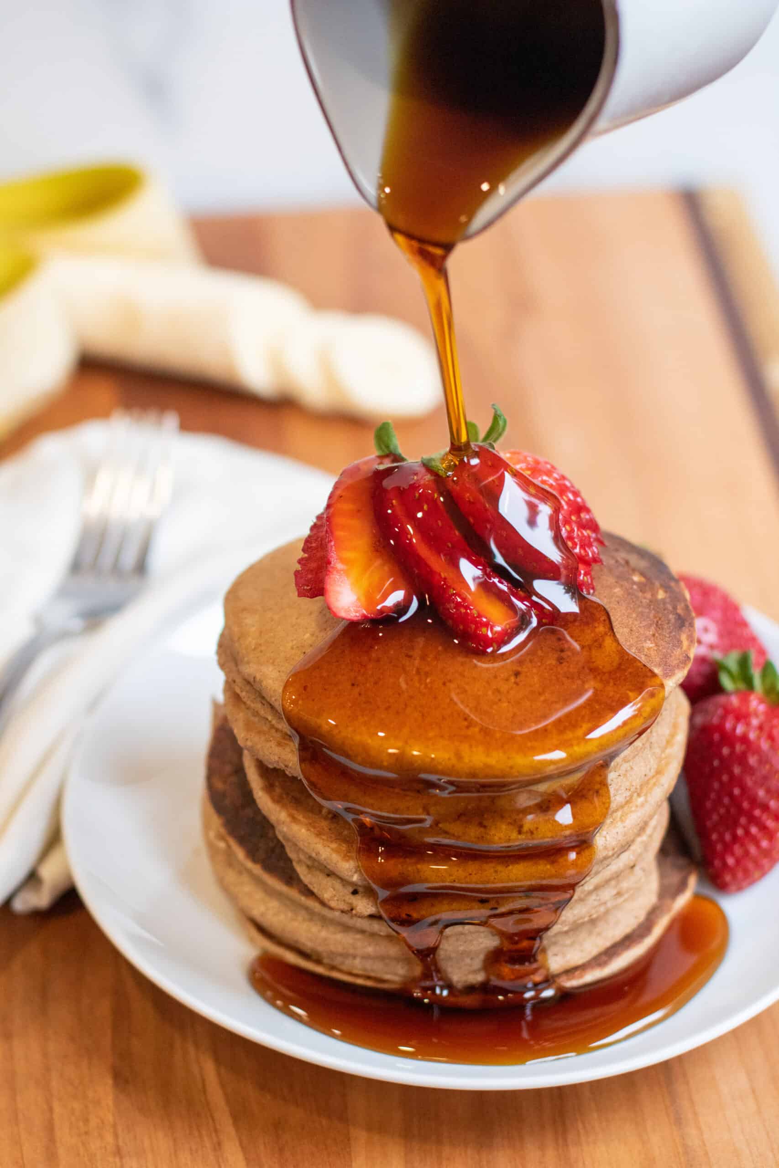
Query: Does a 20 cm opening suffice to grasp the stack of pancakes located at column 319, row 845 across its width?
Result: yes
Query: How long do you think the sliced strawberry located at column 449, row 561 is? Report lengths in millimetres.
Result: 42 mm
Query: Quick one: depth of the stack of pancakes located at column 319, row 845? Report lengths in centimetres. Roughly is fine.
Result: 36 cm
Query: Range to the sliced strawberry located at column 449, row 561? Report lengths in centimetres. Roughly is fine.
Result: 35 cm
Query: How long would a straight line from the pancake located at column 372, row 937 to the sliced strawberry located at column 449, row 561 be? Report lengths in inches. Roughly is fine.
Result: 3 in
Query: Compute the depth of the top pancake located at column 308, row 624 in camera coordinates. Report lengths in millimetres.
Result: 372 mm
